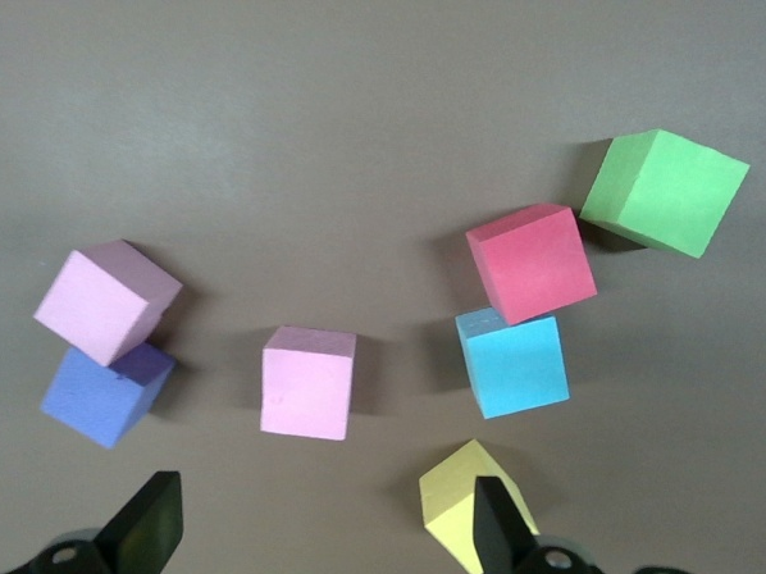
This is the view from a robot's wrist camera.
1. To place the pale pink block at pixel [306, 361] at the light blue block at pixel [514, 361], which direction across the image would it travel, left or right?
right
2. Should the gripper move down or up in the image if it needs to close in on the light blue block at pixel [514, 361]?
up
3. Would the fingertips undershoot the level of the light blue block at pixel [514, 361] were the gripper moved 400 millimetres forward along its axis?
no
